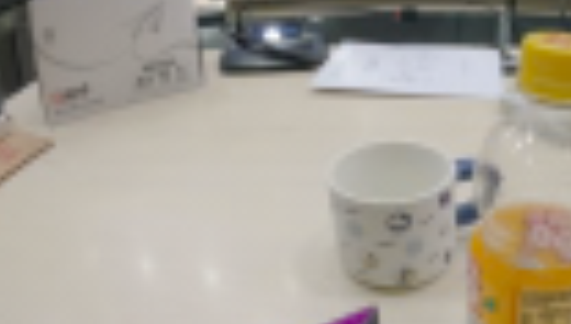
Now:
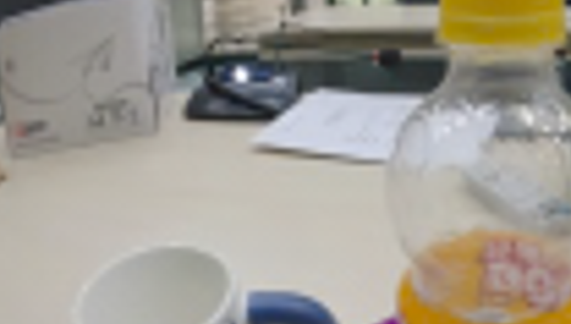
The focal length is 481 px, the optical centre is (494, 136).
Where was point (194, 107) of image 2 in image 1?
[228, 62]
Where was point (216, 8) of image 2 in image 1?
out of view
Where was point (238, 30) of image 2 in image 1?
out of view
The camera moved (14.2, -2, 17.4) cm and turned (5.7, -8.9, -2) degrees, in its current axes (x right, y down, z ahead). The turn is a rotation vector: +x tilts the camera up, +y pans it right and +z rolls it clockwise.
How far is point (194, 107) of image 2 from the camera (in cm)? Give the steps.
Same point in image 1: (228, 62)
Lens distortion: too large to triangulate
Estimated depth ≈ 67.1 cm
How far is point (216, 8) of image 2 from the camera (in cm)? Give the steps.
Same point in image 1: out of view, so can't triangulate
Estimated depth ≈ 475.3 cm
